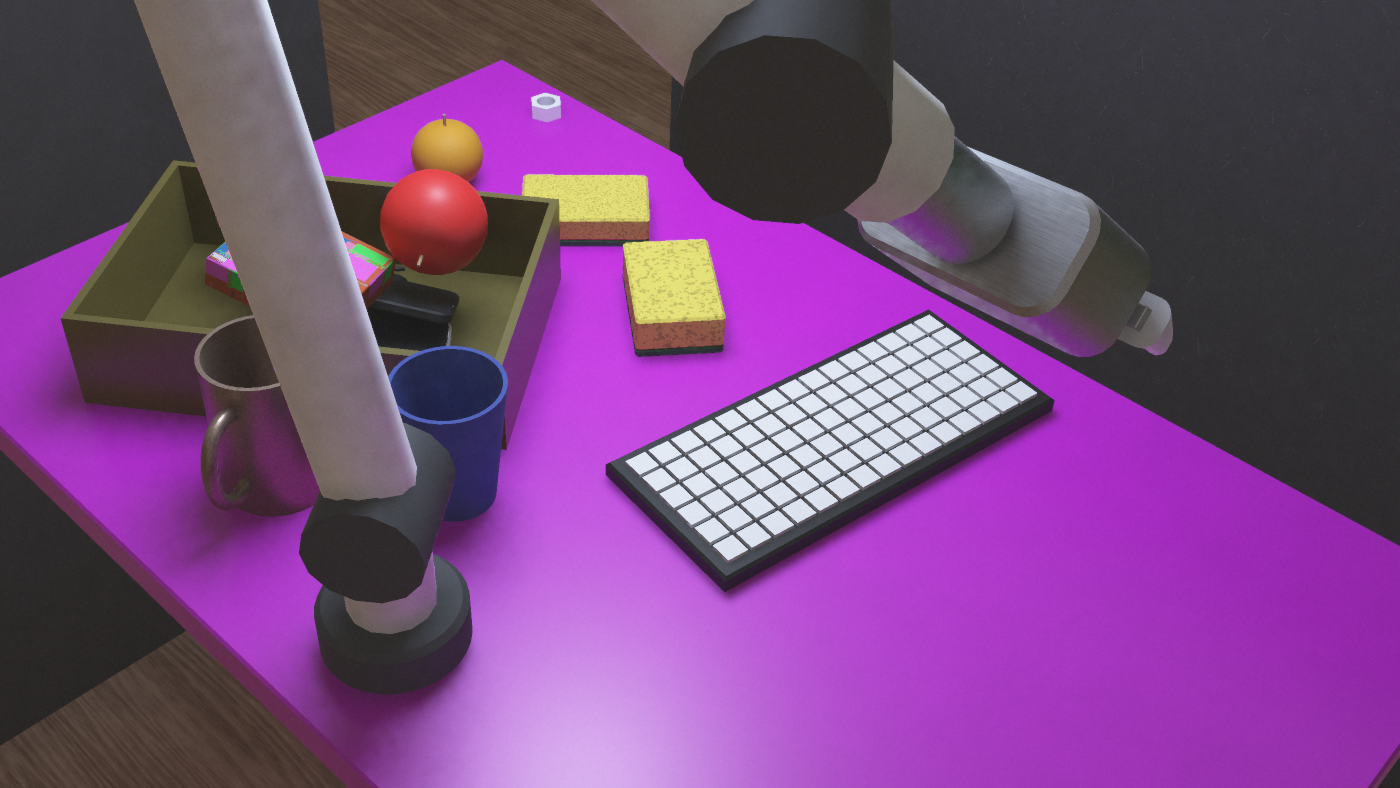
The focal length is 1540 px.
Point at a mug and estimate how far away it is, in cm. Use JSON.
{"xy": [249, 427], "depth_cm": 95.3}
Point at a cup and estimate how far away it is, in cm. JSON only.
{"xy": [457, 396], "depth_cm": 101.1}
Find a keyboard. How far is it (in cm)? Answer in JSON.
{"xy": [825, 446], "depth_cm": 105.1}
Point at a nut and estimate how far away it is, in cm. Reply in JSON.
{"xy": [546, 107], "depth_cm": 138.4}
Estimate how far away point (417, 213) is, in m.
1.070
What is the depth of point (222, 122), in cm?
67.4
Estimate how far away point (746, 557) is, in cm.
97.4
